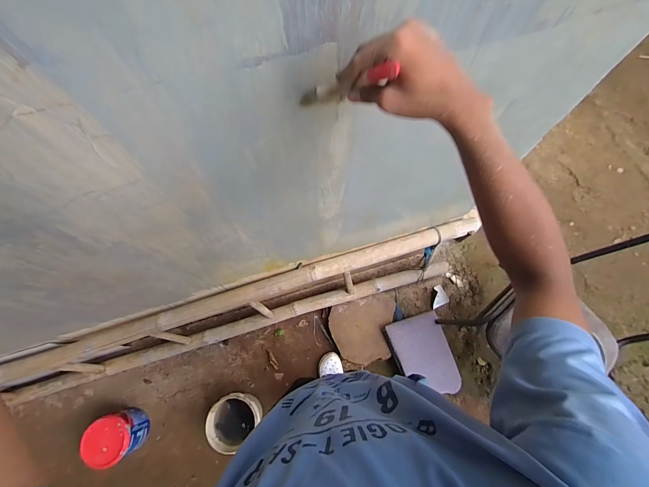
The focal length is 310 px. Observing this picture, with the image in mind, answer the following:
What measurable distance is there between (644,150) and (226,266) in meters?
2.546

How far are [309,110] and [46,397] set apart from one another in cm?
181.3

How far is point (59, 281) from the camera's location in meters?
0.725

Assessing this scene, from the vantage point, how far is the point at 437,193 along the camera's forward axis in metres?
1.126

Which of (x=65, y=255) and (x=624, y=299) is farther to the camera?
(x=624, y=299)

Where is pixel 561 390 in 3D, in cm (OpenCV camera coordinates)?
(19.1, 11.8, 25.3)

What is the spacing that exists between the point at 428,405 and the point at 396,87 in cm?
33.4

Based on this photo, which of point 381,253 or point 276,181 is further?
point 381,253

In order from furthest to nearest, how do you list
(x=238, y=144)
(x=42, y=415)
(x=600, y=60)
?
(x=42, y=415) > (x=600, y=60) > (x=238, y=144)

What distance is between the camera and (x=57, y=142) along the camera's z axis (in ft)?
1.273

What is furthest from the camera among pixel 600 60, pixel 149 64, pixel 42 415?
pixel 42 415

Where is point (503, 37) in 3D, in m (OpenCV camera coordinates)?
(0.262, -0.301, 0.459)

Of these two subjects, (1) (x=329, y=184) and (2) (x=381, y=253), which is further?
(2) (x=381, y=253)

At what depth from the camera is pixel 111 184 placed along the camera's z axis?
1.591 feet

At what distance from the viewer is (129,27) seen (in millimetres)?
301

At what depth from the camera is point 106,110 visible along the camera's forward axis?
36.8cm

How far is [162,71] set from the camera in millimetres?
346

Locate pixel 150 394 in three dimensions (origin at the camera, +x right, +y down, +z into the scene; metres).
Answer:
(-0.818, 0.708, 1.477)

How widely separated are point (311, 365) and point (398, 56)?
145.8 centimetres

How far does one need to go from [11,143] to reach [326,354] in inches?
54.01

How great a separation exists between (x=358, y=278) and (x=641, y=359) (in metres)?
1.411

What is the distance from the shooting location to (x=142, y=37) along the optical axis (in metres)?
0.311

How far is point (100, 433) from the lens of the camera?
1.258 m
